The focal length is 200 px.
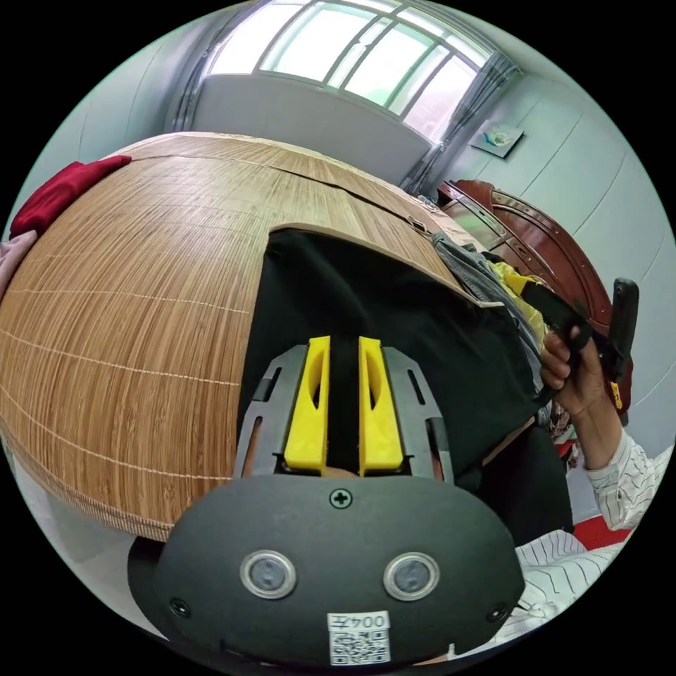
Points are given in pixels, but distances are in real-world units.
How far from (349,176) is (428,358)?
1.210m

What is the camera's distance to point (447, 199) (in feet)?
5.626

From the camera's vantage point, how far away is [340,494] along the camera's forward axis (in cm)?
4.8

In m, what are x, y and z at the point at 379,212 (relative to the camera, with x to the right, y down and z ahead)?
(0.162, -0.525, 0.681)

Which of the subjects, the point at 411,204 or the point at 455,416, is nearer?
the point at 455,416

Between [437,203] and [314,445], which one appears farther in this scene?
[437,203]

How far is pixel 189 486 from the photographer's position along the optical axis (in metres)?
0.099

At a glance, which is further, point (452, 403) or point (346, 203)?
point (346, 203)

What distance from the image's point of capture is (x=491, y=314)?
43.8 cm

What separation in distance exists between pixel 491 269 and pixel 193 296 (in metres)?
0.872

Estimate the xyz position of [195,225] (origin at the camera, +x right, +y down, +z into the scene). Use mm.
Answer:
(-233, -192, 236)

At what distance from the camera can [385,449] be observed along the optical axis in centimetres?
6.4

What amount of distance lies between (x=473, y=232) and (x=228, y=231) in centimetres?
200.4

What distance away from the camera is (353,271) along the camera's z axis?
279 mm

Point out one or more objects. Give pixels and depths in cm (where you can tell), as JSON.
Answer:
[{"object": "bamboo mat", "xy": [141, 281]}, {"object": "black pants", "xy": [394, 324], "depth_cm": 27.9}]

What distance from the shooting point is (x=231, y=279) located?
0.217m

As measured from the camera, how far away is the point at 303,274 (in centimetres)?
24.5

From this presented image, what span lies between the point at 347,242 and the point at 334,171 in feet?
3.272
